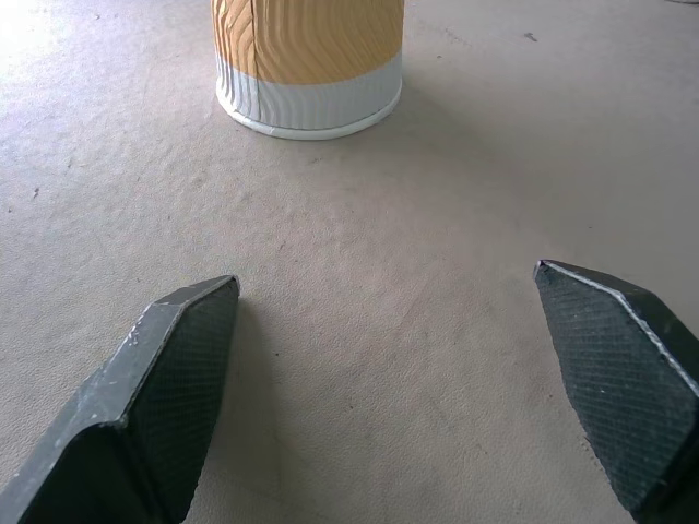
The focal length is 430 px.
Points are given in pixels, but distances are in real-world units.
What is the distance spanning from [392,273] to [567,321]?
4.3 centimetres

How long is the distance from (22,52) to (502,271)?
0.201 meters

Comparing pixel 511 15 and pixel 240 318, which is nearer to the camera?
pixel 240 318

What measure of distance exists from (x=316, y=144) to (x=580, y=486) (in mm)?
119

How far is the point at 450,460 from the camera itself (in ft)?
0.283

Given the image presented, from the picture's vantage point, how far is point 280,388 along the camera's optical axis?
94 millimetres

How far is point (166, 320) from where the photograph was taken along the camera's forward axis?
0.230 ft

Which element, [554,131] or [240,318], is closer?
[240,318]

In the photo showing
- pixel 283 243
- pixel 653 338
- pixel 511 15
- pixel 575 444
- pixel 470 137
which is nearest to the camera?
pixel 653 338

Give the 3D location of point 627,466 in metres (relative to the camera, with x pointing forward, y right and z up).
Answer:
(0.068, 0.045, -0.032)

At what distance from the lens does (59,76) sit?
6.39 inches

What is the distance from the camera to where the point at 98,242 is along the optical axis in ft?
0.377

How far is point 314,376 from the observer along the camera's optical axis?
9.6 cm

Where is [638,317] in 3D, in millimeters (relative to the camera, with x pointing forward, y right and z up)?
(67, 46, -8)

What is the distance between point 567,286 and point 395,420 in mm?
45

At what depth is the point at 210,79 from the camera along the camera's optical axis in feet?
0.544

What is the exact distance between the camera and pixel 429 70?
176 mm

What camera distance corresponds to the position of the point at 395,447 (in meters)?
0.087

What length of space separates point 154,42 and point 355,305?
0.503ft

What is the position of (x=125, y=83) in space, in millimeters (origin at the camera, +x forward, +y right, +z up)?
(162, -85, 69)

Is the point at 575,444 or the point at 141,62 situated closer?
the point at 575,444

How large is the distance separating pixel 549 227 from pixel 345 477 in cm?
8.9

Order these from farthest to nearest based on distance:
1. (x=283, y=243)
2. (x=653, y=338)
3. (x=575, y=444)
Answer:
1. (x=283, y=243)
2. (x=575, y=444)
3. (x=653, y=338)
